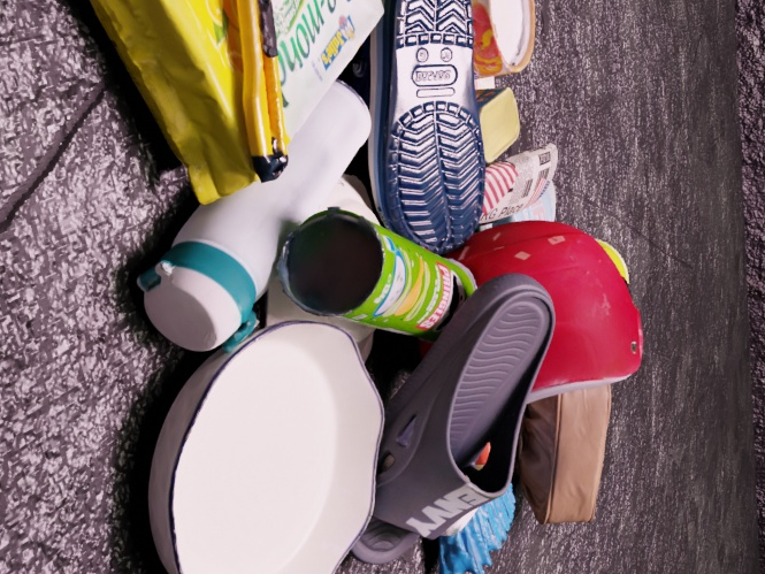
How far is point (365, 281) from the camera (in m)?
0.725
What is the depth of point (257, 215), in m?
0.663
